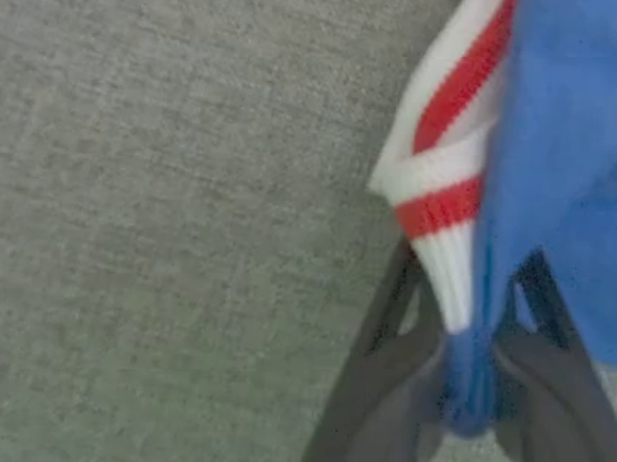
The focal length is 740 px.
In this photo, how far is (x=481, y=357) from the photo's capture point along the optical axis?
8.4 cm

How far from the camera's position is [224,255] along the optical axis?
117 mm

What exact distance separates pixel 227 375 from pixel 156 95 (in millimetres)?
45

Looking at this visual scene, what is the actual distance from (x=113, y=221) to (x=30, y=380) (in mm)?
25

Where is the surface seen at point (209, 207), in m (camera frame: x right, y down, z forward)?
(-0.015, -0.004, 0.117)

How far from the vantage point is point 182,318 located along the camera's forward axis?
11.6 centimetres

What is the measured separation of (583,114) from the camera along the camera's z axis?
0.099 m

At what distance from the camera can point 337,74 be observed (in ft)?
0.391

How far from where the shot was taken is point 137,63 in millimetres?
119

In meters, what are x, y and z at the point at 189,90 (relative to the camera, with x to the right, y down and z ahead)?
(-0.018, -0.022, 0.119)

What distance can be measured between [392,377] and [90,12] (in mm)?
78

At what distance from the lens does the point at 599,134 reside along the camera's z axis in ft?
0.324

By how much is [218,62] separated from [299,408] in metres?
0.056

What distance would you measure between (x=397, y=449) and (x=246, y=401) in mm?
49

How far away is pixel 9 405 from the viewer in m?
0.115

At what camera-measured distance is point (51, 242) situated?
0.116 metres

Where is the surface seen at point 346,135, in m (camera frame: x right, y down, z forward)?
(0.006, -0.016, 0.118)
